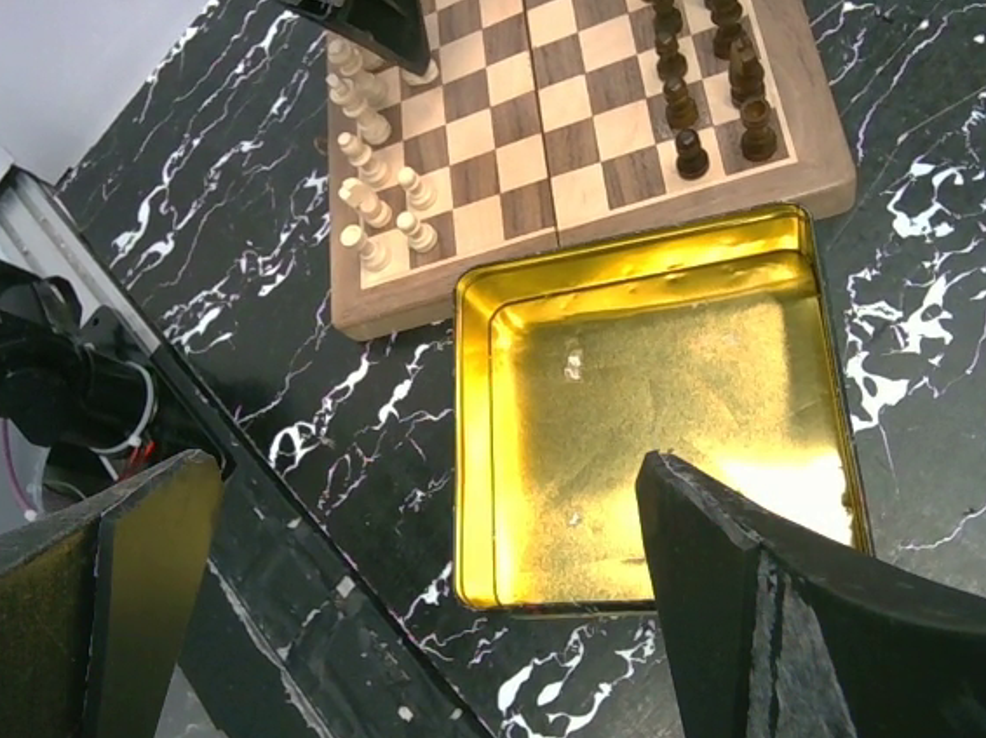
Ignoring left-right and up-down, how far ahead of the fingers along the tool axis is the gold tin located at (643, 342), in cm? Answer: 18.0 centimeters ahead.
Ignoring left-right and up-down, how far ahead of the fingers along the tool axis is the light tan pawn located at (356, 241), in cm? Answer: 24.7 centimeters ahead.
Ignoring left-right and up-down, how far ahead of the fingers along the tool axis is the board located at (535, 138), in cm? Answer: 29.6 centimeters ahead.
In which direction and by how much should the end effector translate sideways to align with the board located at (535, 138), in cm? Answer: About 5.3 centimeters to the right, I think.
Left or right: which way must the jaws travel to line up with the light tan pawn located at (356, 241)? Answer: Looks like left.
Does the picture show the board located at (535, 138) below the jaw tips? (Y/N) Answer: N.
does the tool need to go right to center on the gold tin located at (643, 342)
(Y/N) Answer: Y
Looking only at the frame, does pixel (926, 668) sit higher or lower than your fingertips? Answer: Pixel (926, 668) is lower in the frame.
